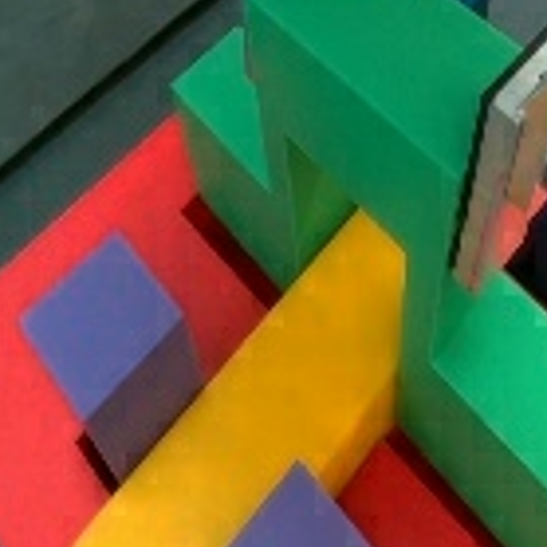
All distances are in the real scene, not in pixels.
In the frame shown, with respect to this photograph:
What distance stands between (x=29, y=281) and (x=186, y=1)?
0.184m

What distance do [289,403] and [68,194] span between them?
0.636 feet

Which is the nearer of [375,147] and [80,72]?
[375,147]

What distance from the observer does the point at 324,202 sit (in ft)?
0.621

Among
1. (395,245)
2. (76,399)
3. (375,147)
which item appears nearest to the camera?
(375,147)

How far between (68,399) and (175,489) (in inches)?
1.35

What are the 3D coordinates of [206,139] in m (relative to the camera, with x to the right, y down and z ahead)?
(-0.021, -0.033, 0.205)

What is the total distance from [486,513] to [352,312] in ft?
0.194

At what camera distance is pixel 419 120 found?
0.118m

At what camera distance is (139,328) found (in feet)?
0.506

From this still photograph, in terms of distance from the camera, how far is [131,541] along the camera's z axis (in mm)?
160

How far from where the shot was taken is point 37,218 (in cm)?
31.8

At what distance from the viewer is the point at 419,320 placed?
0.149m

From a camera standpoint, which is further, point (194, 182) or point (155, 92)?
point (155, 92)

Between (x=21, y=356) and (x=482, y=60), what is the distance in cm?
16.9

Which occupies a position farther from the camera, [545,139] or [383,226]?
[383,226]

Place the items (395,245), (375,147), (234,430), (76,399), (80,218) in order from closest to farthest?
(375,147)
(76,399)
(234,430)
(395,245)
(80,218)

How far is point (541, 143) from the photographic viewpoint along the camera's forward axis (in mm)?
101

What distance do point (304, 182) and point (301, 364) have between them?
39 millimetres

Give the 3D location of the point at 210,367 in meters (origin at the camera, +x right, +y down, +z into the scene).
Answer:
(-0.021, 0.024, 0.211)

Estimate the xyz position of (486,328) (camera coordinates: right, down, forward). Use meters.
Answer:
(0.056, 0.011, 0.158)

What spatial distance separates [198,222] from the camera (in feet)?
0.835

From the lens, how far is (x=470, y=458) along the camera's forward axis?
0.541ft
